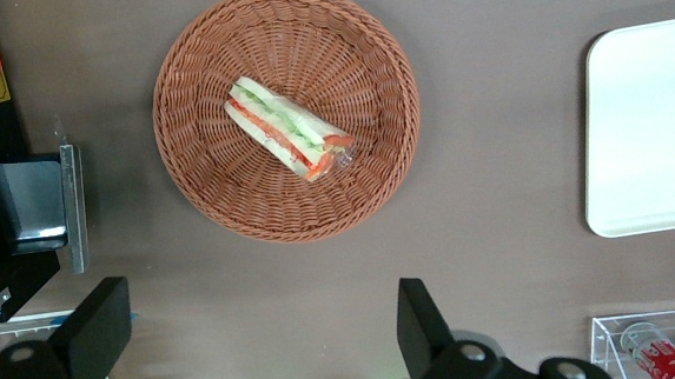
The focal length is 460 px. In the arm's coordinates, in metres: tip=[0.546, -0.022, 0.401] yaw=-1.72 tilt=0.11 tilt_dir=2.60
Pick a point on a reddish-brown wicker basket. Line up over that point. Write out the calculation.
Reddish-brown wicker basket: at (304, 41)
Going straight down, the gripper lands at: (302, 96)
Gap right in the picture ≈ 0.003 m
Gap up in the picture ≈ 0.062 m
Picture right, in the arm's axes = (cos(yaw), sin(yaw)) = (cos(-1.72), sin(-1.72)) = (-0.149, -0.989)
Picture up, in the arm's axes = (-sin(yaw), cos(yaw)) = (0.989, -0.149)
Move = gap right × picture right + gap up × picture up = 0.003 × (-0.149, -0.989) + 0.062 × (0.989, -0.149) = (0.061, -0.012) m
Goal = tip + move = (0.546, -0.022) + (0.061, -0.012) = (0.607, -0.034) m
Length of the move = √(0.061² + (-0.012)²) = 0.062 m
Lined up before the move (within 0.02 m)? 0.062 ≥ 0.02, so no
